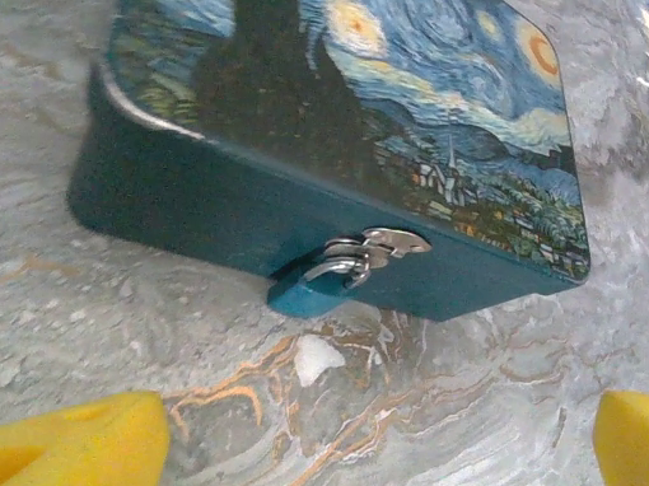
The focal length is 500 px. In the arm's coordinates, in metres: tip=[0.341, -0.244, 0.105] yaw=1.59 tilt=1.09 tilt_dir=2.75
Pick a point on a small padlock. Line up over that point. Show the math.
Small padlock: at (341, 267)
Where the gripper would land: (202, 448)
Error right in the picture ≈ 0.022 m
Error up in the picture ≈ 0.053 m
Picture right, in the arm's axes = (cos(yaw), sin(yaw)) = (cos(1.59), sin(1.59)) = (-0.019, 1.000)
Picture up, in the arm's axes = (-sin(yaw), cos(yaw)) = (-1.000, -0.019)
Move = error right × picture right + error up × picture up = 0.022 × (-0.019, 1.000) + 0.053 × (-1.000, -0.019) = (-0.053, 0.021) m
Goal = tip + move = (0.341, -0.244) + (-0.053, 0.021) = (0.288, -0.223) m
Length of the move = √((-0.053)² + 0.021²) = 0.057 m
Lined up before moving (within 0.02 m)? 0.057 ≥ 0.02, so no
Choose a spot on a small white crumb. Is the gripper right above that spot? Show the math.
Small white crumb: at (316, 359)
Where the gripper would land: (202, 448)
Error right in the picture ≈ 0.039 m
Error up in the picture ≈ 0.033 m
Picture right, in the arm's axes = (cos(yaw), sin(yaw)) = (cos(1.59), sin(1.59)) = (-0.019, 1.000)
Picture up, in the arm's axes = (-sin(yaw), cos(yaw)) = (-1.000, -0.019)
Move = error right × picture right + error up × picture up = 0.039 × (-0.019, 1.000) + 0.033 × (-1.000, -0.019) = (-0.034, 0.038) m
Goal = tip + move = (0.341, -0.244) + (-0.034, 0.038) = (0.307, -0.206) m
Length of the move = √((-0.034)² + 0.038²) = 0.051 m
Lined up (within 0.02 m)? 0.051 ≥ 0.02, so no
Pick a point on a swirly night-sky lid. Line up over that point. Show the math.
Swirly night-sky lid: at (341, 66)
Where the gripper would land: (202, 448)
Error right in the picture ≈ -0.004 m
Error up in the picture ≈ 0.095 m
Picture right, in the arm's axes = (cos(yaw), sin(yaw)) = (cos(1.59), sin(1.59)) = (-0.019, 1.000)
Picture up, in the arm's axes = (-sin(yaw), cos(yaw)) = (-1.000, -0.019)
Move = error right × picture right + error up × picture up = -0.004 × (-0.019, 1.000) + 0.095 × (-1.000, -0.019) = (-0.095, -0.006) m
Goal = tip + move = (0.341, -0.244) + (-0.095, -0.006) = (0.246, -0.250) m
Length of the move = √((-0.095)² + (-0.006)²) = 0.095 m
Lined up before moving (within 0.02 m)? 0.095 ≥ 0.02, so no
